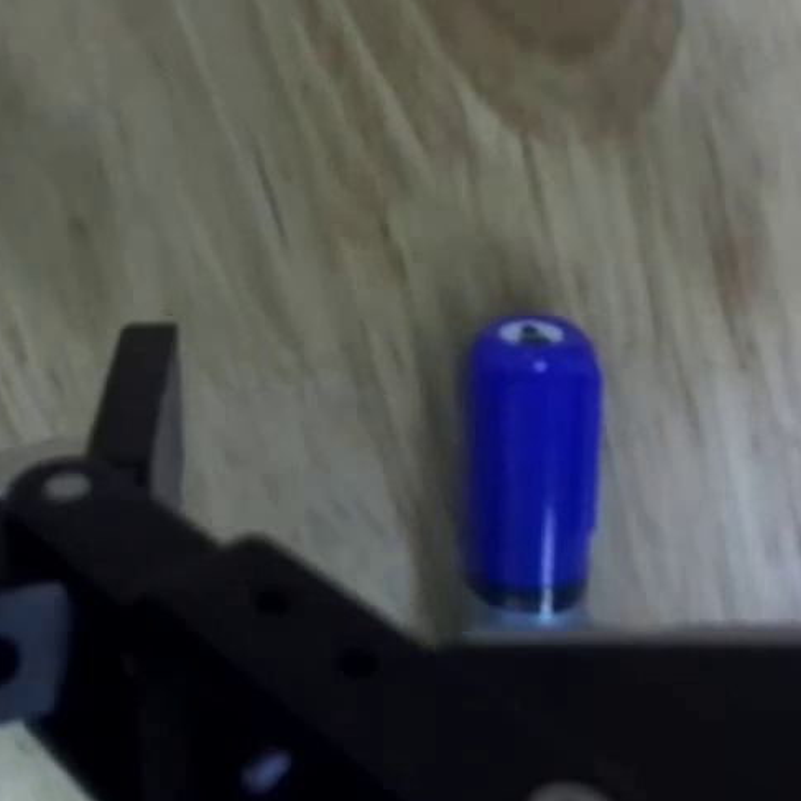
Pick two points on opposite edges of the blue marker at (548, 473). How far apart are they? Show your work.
True size ≈ 1.8 cm
Edge pixels: (466, 473), (598, 474)
Apparent size = √((598 − 466)² + (474 − 473)²) = 132 px
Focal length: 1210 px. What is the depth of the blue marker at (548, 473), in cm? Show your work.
Distance from the camera = focal length × true size ÷ apparent size = 1210 × 1.8 ÷ 132 = 16.5 cm
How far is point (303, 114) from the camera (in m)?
0.164
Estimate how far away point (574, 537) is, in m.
0.166
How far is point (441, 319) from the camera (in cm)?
17.3
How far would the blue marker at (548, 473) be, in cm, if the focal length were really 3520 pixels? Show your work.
Distance from the camera = focal length × true size ÷ apparent size = 3520 × 1.8 ÷ 132 = 48.0 cm
